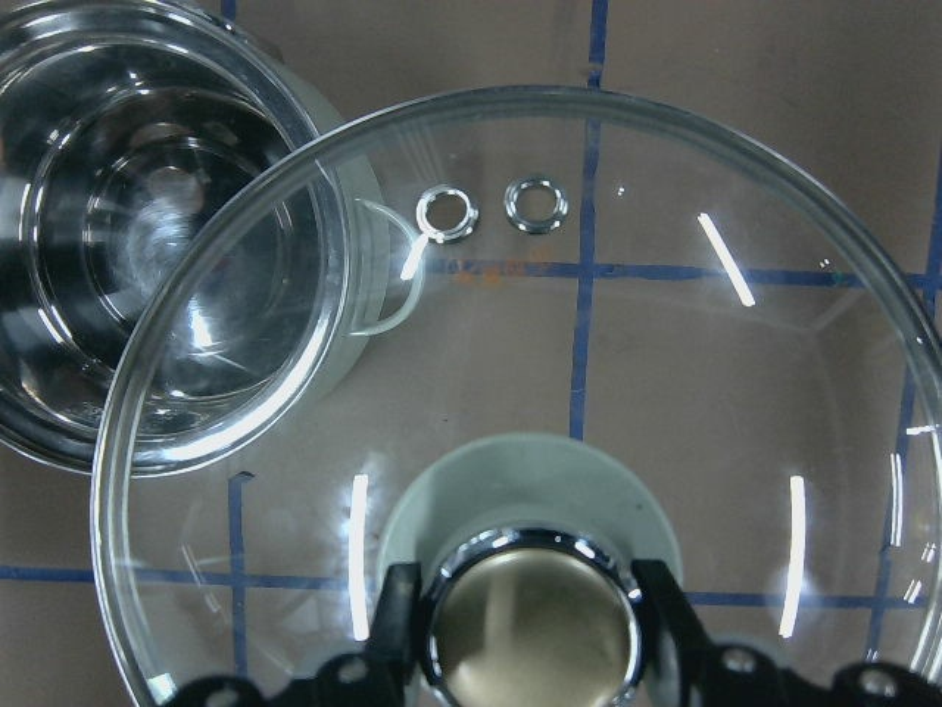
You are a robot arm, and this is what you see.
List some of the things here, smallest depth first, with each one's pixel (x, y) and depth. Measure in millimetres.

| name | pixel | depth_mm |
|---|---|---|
| metal ring | [486, 545] | 132 |
| stainless steel pot | [125, 125] | 394 |
| metal ring | [520, 186] | 441 |

